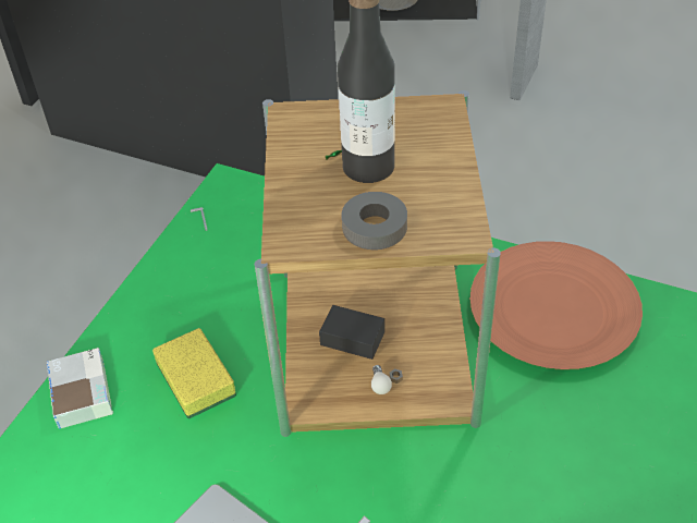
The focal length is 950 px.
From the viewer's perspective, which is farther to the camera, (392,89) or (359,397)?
(359,397)

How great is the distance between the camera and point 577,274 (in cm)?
138.4

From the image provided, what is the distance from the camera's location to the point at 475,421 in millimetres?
1207

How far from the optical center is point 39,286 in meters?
2.467

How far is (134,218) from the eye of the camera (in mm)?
2630

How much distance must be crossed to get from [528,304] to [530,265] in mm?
72

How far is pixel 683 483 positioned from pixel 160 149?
1928 mm

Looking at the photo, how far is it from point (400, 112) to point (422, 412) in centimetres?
37.9

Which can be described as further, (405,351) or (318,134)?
(405,351)

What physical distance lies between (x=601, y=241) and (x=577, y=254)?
115.7cm

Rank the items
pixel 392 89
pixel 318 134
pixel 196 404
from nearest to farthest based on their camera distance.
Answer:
pixel 392 89 → pixel 318 134 → pixel 196 404

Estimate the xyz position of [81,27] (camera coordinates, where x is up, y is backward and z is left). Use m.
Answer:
(0.615, -2.515, 0.704)

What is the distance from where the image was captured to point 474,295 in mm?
1345

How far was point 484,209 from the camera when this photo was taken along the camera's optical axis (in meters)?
1.040

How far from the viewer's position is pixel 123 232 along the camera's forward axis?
259.2 cm

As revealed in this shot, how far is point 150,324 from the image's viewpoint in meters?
1.356

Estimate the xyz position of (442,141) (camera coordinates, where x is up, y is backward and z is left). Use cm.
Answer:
(14.2, -112.2, -11.1)

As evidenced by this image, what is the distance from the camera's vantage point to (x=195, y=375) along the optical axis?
4.100 ft

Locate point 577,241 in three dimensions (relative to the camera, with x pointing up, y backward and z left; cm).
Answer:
(5.3, -250.9, -60.3)

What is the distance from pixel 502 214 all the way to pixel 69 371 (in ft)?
5.133

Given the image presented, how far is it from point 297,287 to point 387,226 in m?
0.397

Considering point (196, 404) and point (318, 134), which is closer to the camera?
point (318, 134)

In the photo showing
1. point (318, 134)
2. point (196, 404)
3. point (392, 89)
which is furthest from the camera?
point (196, 404)
